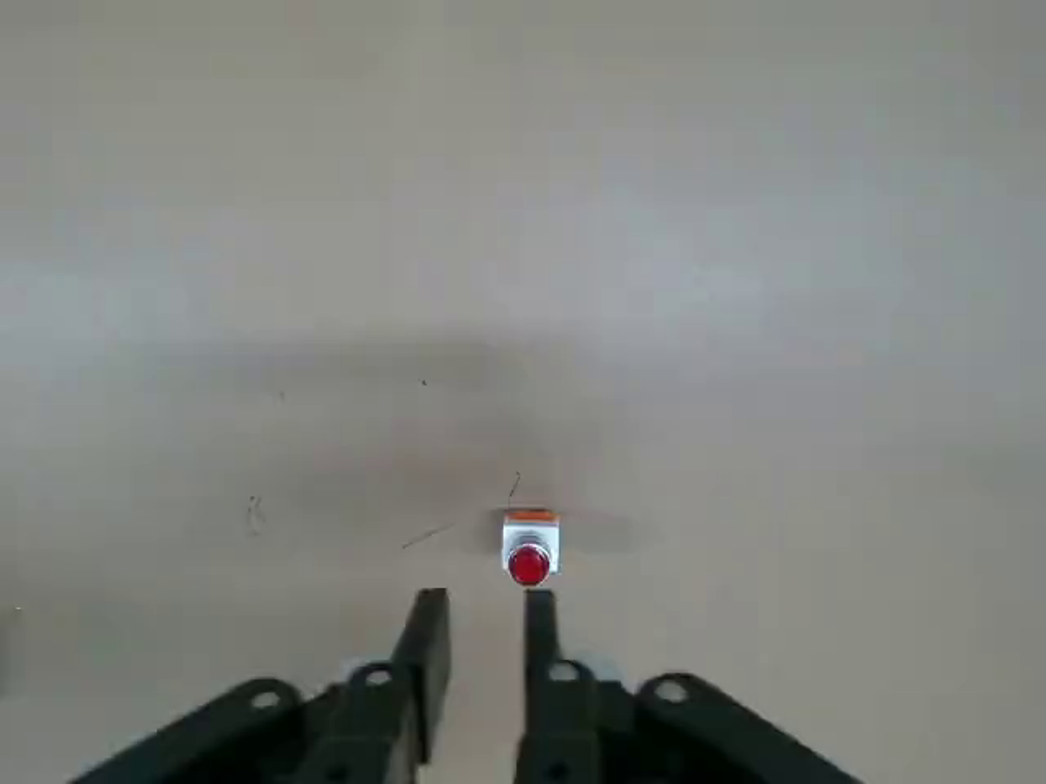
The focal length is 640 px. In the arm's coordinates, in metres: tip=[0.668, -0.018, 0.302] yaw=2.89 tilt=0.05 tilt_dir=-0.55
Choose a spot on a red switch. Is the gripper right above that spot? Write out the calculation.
Red switch: at (530, 554)
Where the gripper would land: (534, 429)
Offset right in the picture ≈ -0.001 m
Offset up in the picture ≈ -0.065 m
Picture right, in the arm's axes = (cos(yaw), sin(yaw)) = (cos(2.89), sin(2.89)) = (-0.969, 0.249)
Picture up, in the arm's axes = (-sin(yaw), cos(yaw)) = (-0.249, -0.969)
Move = offset right × picture right + offset up × picture up = -0.001 × (-0.969, 0.249) + (-0.065) × (-0.249, -0.969) = (0.017, 0.063) m
Goal = tip + move = (0.668, -0.018) + (0.017, 0.063) = (0.685, 0.045) m
Length of the move = √(0.017² + 0.063²) = 0.065 m
Lined up (within 0.02 m)? 0.065 ≥ 0.02, so no
